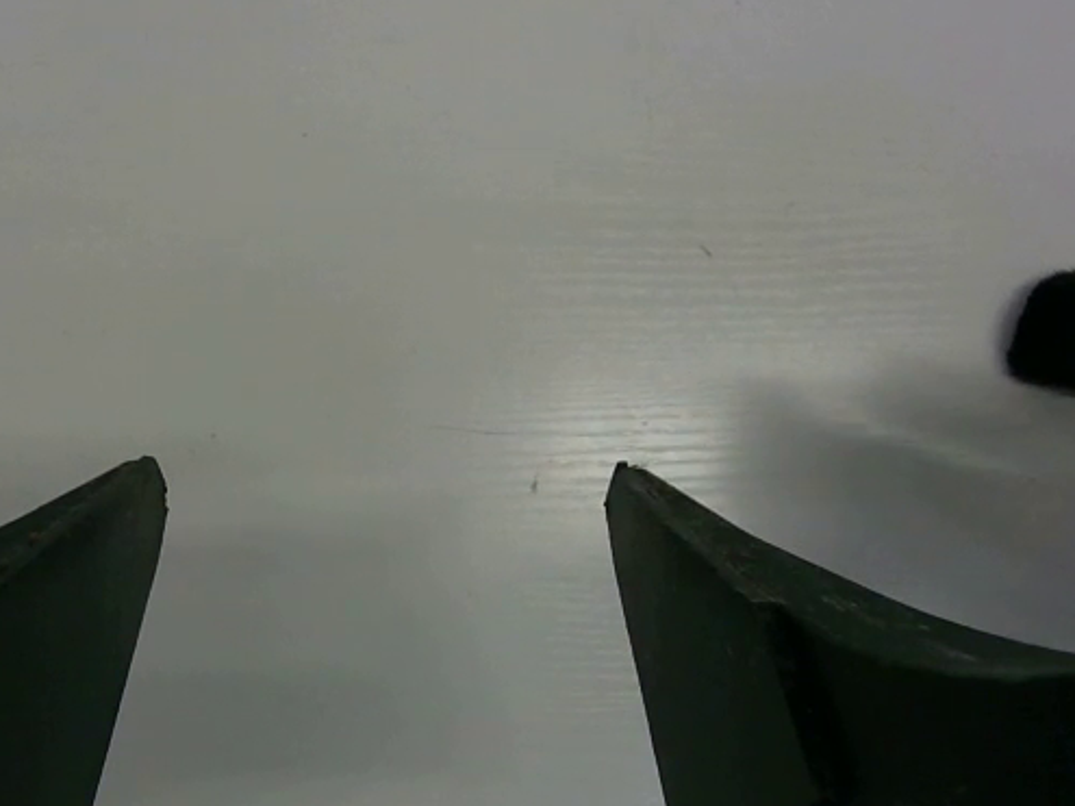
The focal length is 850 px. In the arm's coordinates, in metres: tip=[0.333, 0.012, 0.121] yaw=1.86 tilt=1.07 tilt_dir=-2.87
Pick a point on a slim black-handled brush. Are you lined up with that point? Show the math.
Slim black-handled brush: pixel (1058, 346)
Going straight down, the gripper lands at: (393, 508)
Offset right in the picture ≈ 0.216 m
Offset up in the picture ≈ 0.048 m
Picture right, in the arm's axes = (cos(yaw), sin(yaw)) = (cos(1.86), sin(1.86)) = (-0.285, 0.958)
Picture up, in the arm's axes = (-sin(yaw), cos(yaw)) = (-0.958, -0.285)
Move = offset right × picture right + offset up × picture up = 0.216 × (-0.285, 0.958) + 0.048 × (-0.958, -0.285) = (-0.108, 0.193) m
Target = tip + move = (0.333, 0.012) + (-0.108, 0.193) = (0.225, 0.205) m
Distance to move = √((-0.108)² + 0.193²) = 0.221 m
Lined up (within 0.02 m)? 0.221 ≥ 0.02, so no
